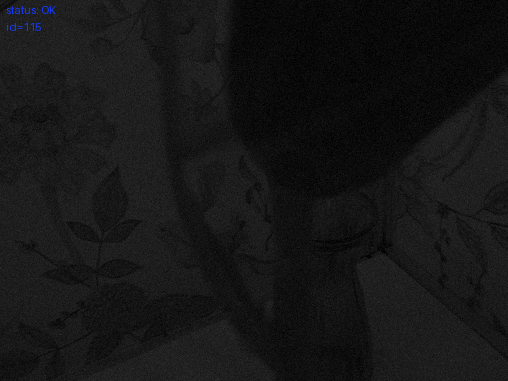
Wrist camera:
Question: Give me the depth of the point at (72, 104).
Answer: 47.5 cm

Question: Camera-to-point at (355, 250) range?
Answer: 36.2 cm

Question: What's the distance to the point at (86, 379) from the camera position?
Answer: 52.4 cm

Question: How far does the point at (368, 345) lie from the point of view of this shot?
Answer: 42.6 cm

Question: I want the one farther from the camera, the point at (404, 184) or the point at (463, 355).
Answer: the point at (404, 184)

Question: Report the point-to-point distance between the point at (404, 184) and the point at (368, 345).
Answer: 28.7 cm

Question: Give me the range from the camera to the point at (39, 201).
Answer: 50.5 cm

